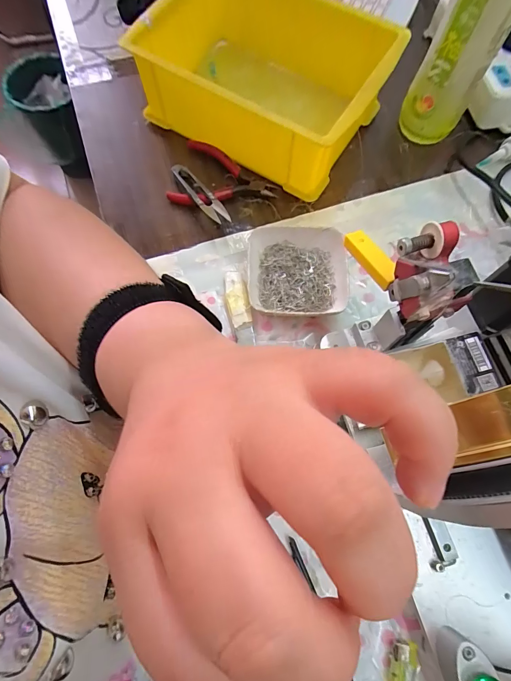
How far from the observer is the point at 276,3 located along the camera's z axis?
1.447 feet

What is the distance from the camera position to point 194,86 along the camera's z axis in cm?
36.8

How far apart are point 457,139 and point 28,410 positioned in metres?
0.525

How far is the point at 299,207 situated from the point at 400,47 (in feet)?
0.596

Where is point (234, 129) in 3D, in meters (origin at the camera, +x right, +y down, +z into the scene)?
(-0.022, -0.205, 0.391)

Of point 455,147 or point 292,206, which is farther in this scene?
point 455,147

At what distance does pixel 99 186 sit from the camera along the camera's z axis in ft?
1.354

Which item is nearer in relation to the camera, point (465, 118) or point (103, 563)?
point (103, 563)

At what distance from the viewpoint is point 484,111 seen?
1.423 ft

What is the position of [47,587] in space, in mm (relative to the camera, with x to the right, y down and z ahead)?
(-104, 125, 141)

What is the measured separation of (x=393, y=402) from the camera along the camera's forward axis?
0.234ft

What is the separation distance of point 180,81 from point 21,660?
457mm

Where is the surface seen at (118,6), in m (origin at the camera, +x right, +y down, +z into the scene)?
(-0.171, -0.396, 0.497)

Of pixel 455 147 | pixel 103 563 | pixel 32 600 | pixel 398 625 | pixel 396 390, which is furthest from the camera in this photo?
pixel 455 147

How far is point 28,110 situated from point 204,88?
1030 millimetres

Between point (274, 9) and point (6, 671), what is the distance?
608 millimetres

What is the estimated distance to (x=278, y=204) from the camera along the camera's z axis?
0.409 metres

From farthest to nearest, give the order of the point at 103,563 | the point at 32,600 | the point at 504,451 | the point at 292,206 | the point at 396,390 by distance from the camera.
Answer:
the point at 292,206
the point at 103,563
the point at 32,600
the point at 504,451
the point at 396,390

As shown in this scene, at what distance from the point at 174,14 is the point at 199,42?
61mm

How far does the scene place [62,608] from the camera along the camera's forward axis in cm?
13.9

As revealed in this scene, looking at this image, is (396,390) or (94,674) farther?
(94,674)

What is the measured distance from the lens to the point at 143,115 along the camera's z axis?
1.461 feet

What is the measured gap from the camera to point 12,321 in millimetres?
168
